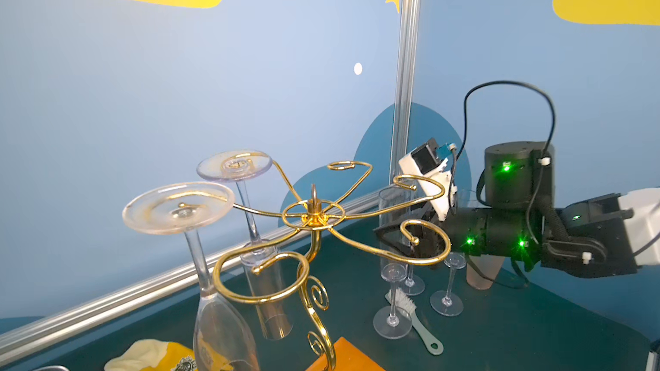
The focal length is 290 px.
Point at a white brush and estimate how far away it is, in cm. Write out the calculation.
Pixel: (406, 304)
Edges: (396, 291), (440, 353)
Span in pixels = sqrt((440 - 396)**2 + (353 - 291)**2) = 76 px
Real span ~ 14.2 cm
Depth = focal length * real span / span in pixels = 290 * 14.2 / 76 = 54.2 cm
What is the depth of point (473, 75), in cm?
70.4
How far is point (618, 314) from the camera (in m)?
0.64
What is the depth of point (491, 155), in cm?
31.1
